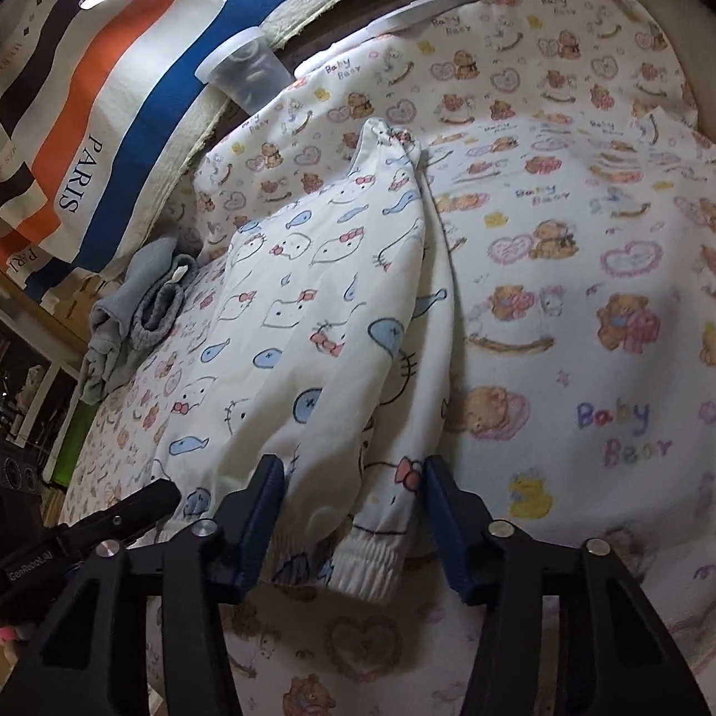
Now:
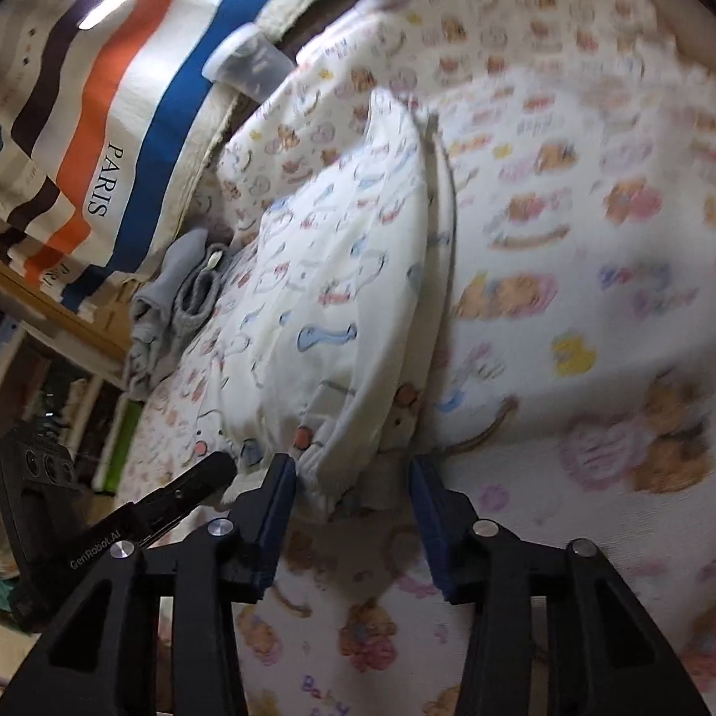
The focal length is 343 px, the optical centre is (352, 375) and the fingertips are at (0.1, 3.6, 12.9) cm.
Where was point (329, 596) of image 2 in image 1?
[273, 664]
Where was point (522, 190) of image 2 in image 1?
[511, 276]
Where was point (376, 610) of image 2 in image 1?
[316, 685]
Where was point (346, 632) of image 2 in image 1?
[289, 698]
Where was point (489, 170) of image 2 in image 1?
[477, 241]
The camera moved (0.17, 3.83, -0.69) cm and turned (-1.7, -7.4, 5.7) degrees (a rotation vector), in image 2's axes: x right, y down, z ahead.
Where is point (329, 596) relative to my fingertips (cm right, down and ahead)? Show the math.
Match in image 1: (273, 664)
Lens distortion: too large to triangulate
Depth ≈ 13.2 cm
Right of the camera ≈ -1.0 cm
Down from the camera ≈ 10.0 cm
Offset = (right, down, depth) - fingertips = (-1.0, 10.0, 13.2) - (0.1, 3.6, 12.9) = (-1.1, 6.4, 0.3) cm
Would the fingertips close on that exact spot? no
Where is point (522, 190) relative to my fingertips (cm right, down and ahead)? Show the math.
Match in image 1: (511, 276)
Lens distortion: too large to triangulate
Depth ≈ 15.1 cm
Right of the camera ≈ 9.3 cm
Down from the camera ≈ -10.2 cm
Offset = (right, down, depth) - fingertips = (9.3, -10.2, 15.1) - (0.1, 3.6, 12.9) = (9.2, -13.8, 2.2) cm
Would the fingertips close on that exact spot? no
